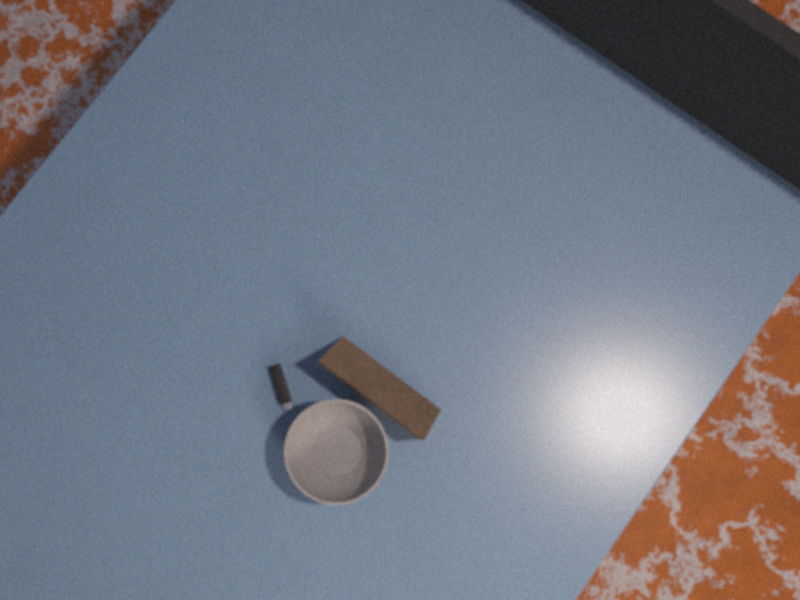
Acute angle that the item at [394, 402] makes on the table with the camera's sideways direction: 37°
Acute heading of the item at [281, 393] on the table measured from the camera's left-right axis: 72°
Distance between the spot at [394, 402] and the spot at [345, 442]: 7.2 centimetres
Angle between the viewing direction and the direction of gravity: 10°
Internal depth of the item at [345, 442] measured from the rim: 4.2 centimetres
